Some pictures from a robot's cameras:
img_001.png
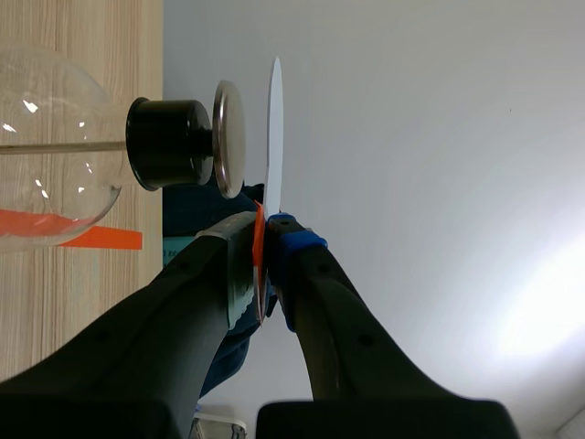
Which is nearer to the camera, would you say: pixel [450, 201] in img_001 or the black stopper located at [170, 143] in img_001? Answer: The black stopper located at [170, 143] in img_001
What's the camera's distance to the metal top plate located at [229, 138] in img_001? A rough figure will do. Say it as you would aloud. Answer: Six inches
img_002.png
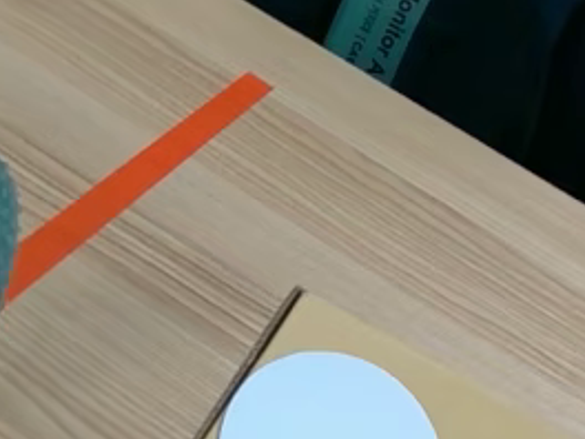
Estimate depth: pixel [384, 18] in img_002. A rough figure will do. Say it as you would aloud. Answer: Twenty-five inches
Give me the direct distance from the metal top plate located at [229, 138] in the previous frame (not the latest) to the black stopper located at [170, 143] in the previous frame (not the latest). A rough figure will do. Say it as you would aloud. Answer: One inch
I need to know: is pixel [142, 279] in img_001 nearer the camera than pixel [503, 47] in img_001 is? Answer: Yes
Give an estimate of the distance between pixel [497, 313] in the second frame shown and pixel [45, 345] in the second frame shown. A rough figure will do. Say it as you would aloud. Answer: Nine inches
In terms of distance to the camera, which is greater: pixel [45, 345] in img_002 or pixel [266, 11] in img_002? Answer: Pixel [266, 11] in img_002
